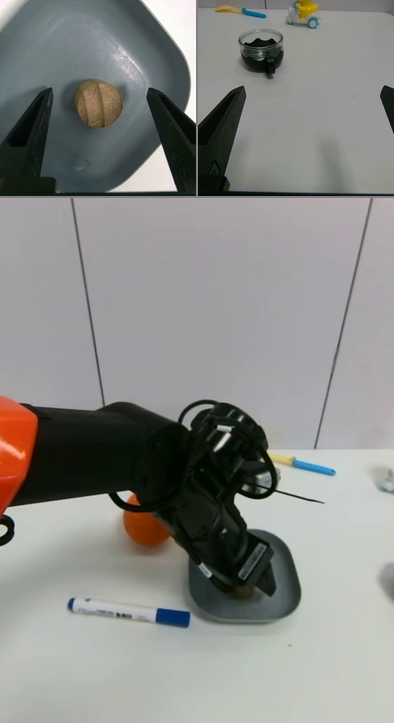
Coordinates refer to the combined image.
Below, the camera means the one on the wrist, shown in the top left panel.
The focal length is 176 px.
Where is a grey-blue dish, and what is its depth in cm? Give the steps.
Position in the image: (21, 54)
Edge pixels: (6, 24), (154, 151)
Apparent size = sqrt((154 - 6)^2 + (151 - 24)^2) = 195 px
Real size ≈ 13.8 cm
Depth = focal length * real size / apparent size = 176 * 13.8 / 195 = 12.5 cm
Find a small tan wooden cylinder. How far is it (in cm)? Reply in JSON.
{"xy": [98, 103], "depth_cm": 11.1}
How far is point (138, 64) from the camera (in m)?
0.138
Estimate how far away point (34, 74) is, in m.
0.126
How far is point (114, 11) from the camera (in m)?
0.119
